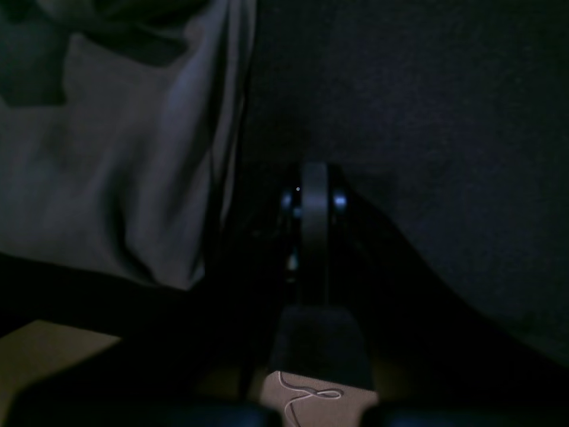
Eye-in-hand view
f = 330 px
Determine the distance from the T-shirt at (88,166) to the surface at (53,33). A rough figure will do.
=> 6 centimetres
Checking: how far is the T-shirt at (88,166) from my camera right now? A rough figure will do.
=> It's roughly 17 centimetres from the lens.
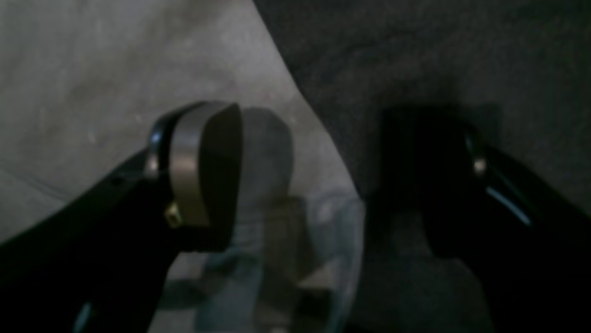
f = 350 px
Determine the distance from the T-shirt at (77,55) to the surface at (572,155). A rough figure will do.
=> 19 centimetres
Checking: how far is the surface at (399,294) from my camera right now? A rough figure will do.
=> It's roughly 14 centimetres from the lens.
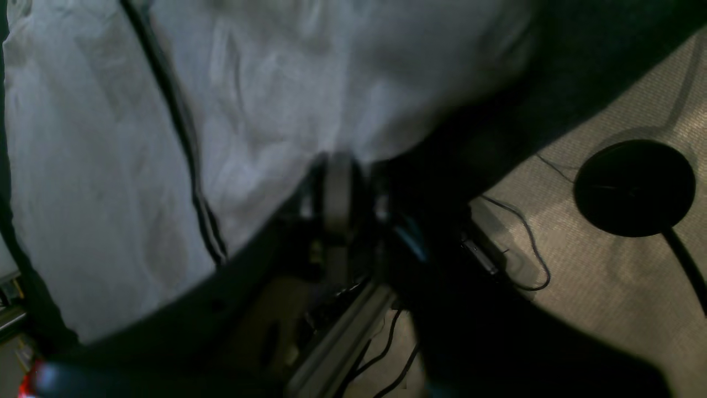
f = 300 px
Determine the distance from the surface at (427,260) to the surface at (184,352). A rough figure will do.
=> 5 centimetres
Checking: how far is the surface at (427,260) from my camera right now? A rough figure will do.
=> It's roughly 7 centimetres from the lens.
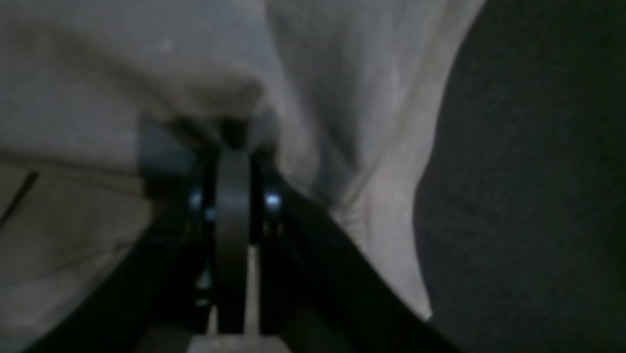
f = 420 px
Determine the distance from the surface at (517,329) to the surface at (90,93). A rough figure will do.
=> 20 centimetres
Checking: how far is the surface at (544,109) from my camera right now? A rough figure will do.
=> It's roughly 17 centimetres from the lens.
